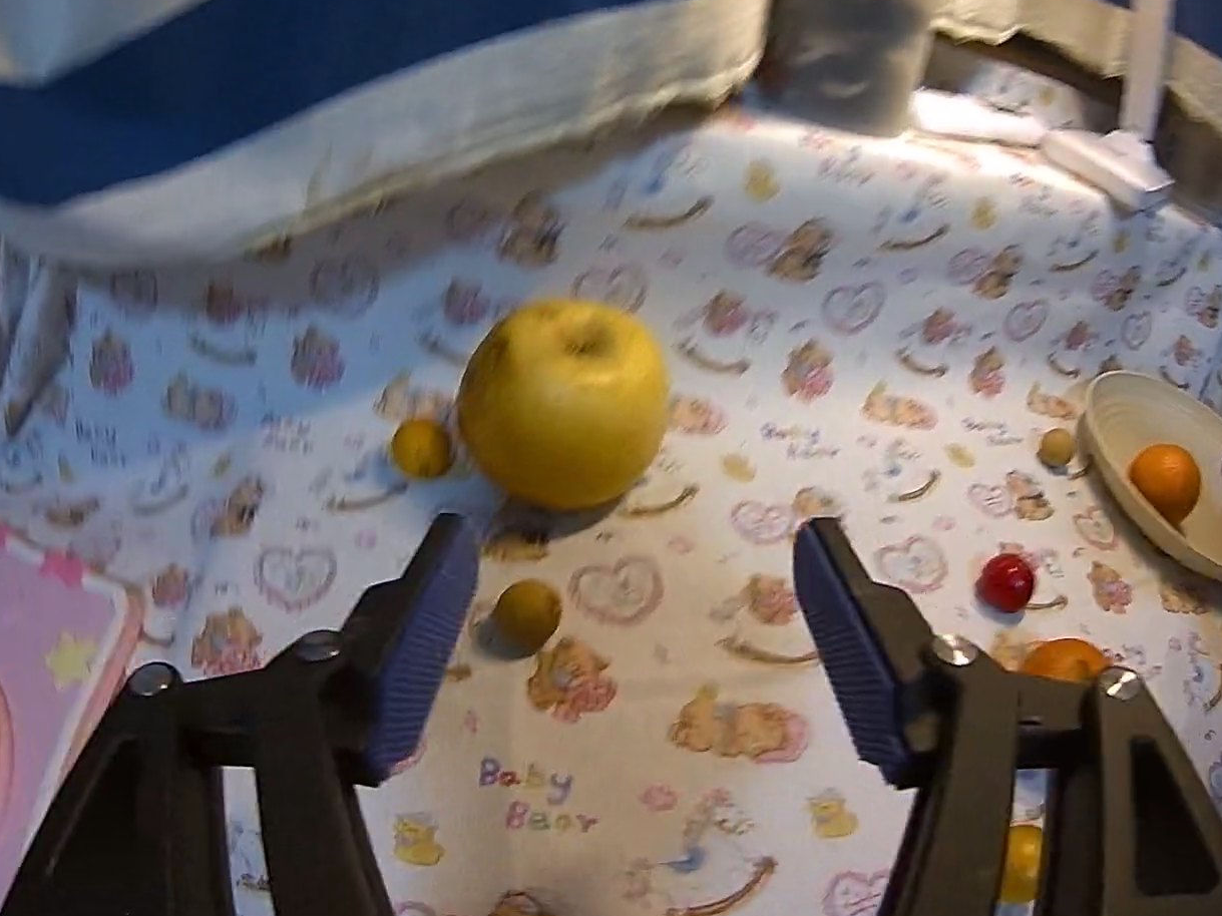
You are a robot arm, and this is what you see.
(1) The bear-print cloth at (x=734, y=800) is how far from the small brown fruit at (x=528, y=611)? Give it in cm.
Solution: Roughly 9.6cm in a straight line.
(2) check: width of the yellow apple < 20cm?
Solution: yes
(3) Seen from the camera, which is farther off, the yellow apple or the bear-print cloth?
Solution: The yellow apple is farther.
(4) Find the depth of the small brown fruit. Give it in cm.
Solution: Around 19.8cm.
